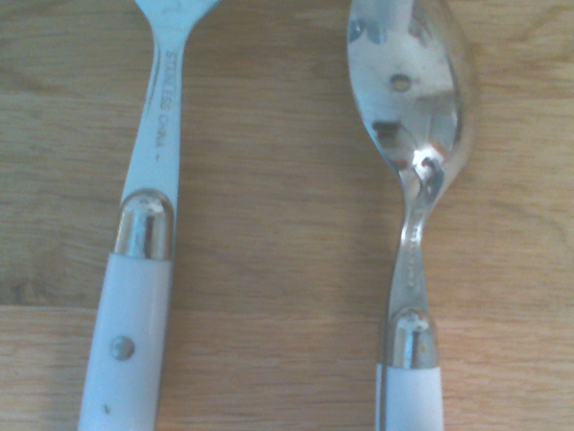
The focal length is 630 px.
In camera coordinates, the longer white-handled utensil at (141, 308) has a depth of 127 mm.
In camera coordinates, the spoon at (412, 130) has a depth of 130 mm.
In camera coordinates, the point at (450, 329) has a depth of 146 mm.
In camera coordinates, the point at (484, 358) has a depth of 145 mm.
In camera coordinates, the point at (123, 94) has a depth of 148 mm.
